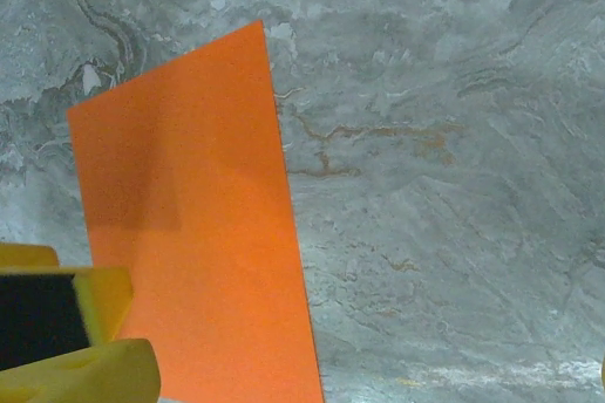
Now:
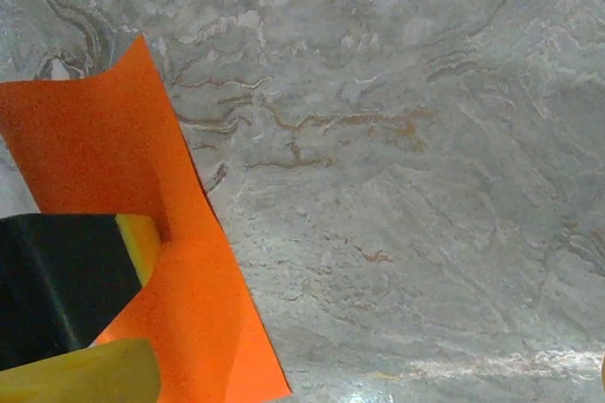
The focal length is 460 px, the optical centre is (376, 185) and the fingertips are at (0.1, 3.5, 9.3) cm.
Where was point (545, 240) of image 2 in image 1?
[572, 254]
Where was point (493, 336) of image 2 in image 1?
[517, 346]
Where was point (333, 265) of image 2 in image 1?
[359, 272]
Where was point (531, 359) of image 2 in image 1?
[555, 369]
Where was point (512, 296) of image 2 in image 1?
[538, 308]
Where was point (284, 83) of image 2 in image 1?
[314, 94]
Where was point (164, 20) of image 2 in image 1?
[197, 30]
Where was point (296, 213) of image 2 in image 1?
[323, 221]
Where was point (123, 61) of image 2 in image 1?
[155, 68]
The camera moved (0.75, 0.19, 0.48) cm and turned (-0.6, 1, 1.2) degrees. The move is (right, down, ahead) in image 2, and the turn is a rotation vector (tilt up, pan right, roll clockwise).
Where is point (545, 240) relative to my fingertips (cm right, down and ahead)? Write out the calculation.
In image 1: (572, 254)
Lens distortion: small
With the camera's turn undone = (572, 254) rotated by (0.6, -1, -1.2) degrees = (564, 245)
Parallax in x = 564 - 545 = 19 px
Pixels from centre = 564 - 376 = 188 px
Depth = (focal length * move right - pixels from centre * move ahead) / parallax = (460 * 0.75 - 188 * 0.48) / 19 = (345 - 90.24) / 19 = 254.76 / 19 = 13.4 cm
Right of the camera = (x - centre x) * depth / focal length = (545 - 376) * 13.4 / 460 = 4.9 cm
Down from the camera = (y - centre y) * depth / focal length = (240 - 185) * 13.4 / 460 = 1.6 cm
Offset = (right, down, depth) - fingertips = (4.9, 1.6, 13.4) - (0.1, 3.5, 9.3) = (4.8, -1.9, 4.1) cm
Between the fingers? no
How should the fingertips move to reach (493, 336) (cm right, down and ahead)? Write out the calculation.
In image 1: (517, 346)
Lens distortion: small
With the camera's turn undone = (517, 346) rotated by (0.6, -1, -1.2) degrees = (511, 337)
Parallax in x = 511 - 493 = 18 px
Pixels from centre = 511 - 376 = 135 px
Depth = (focal length * move right - pixels from centre * move ahead) / parallax = (460 * 0.75 - 135 * 0.48) / 18 = (345 - 64.8) / 18 = 280.2 / 18 = 15.6 cm
Right of the camera = (x - centre x) * depth / focal length = (493 - 376) * 15.6 / 460 = 4.0 cm
Down from the camera = (y - centre y) * depth / focal length = (336 - 185) * 15.6 / 460 = 5.1 cm
Offset = (right, down, depth) - fingertips = (4.0, 5.1, 15.6) - (0.1, 3.5, 9.3) = (3.9, 1.6, 6.3) cm
Between the fingers? no
